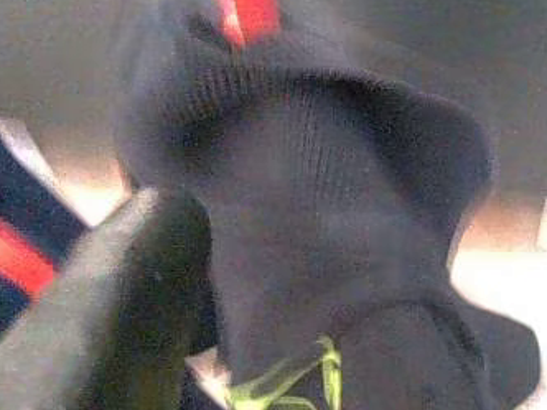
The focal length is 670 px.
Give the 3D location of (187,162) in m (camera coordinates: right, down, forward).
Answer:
(-0.017, -0.009, 0.139)

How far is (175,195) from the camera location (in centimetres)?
9.8

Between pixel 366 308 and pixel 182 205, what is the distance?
48mm

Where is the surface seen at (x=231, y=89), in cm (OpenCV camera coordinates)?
(-0.8, -2.2, 12.9)

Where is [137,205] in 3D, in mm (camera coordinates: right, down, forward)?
(-18, 0, 93)

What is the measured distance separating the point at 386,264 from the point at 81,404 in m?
0.077

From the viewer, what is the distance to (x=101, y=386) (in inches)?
2.60

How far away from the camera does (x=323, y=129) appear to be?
13.1 cm

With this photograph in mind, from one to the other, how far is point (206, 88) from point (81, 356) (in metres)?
0.073

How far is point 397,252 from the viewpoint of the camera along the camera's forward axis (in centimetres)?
13.1

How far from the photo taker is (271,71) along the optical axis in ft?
0.416

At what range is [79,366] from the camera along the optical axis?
0.214 ft

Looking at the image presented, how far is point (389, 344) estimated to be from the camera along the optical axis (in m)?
0.122

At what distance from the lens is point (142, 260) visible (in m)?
0.081

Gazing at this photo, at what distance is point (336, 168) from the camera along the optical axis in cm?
13.2

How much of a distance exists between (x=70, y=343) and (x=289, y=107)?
74 millimetres
